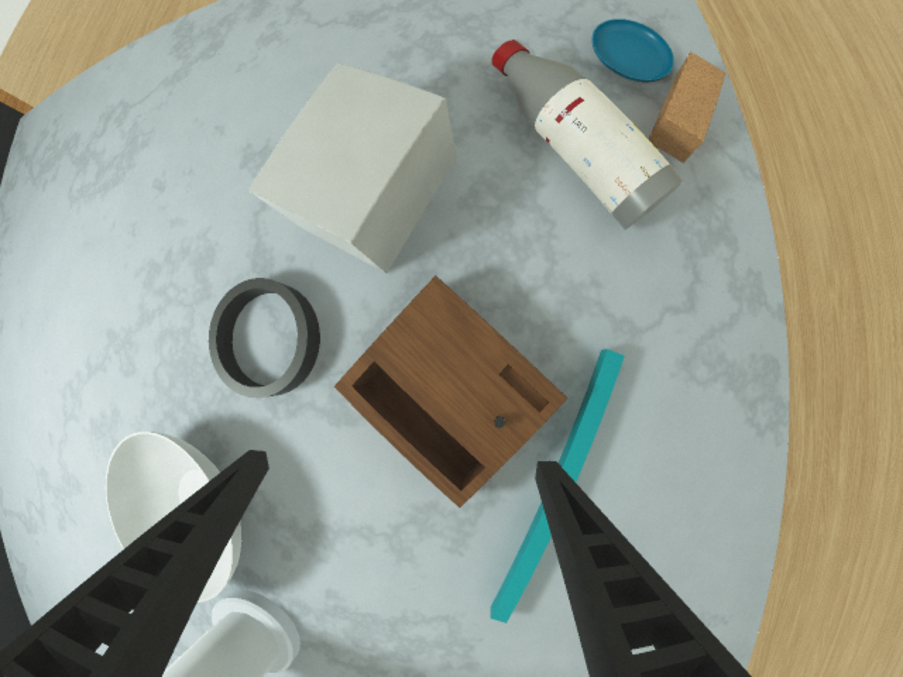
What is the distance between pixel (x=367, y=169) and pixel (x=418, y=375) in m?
0.133
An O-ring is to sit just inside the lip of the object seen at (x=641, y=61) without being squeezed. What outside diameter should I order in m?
0.076
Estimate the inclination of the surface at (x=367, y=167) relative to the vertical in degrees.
90
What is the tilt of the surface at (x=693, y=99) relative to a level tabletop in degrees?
0
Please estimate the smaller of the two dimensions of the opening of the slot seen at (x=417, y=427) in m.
0.023
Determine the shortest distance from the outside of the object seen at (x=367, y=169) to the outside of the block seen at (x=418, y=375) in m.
0.037
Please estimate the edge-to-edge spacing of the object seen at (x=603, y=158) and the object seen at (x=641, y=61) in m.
0.049
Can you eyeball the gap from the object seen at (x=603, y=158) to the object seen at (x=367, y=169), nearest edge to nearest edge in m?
0.058
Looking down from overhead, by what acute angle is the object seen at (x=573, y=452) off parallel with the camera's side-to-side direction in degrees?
69
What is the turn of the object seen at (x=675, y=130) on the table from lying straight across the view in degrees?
60
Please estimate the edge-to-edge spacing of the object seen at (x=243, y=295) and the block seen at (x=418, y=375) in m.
0.034
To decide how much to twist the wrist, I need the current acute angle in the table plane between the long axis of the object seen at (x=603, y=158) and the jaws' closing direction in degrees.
52
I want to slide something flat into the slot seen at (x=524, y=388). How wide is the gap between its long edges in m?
0.009
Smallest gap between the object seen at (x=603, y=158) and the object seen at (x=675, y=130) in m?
0.025
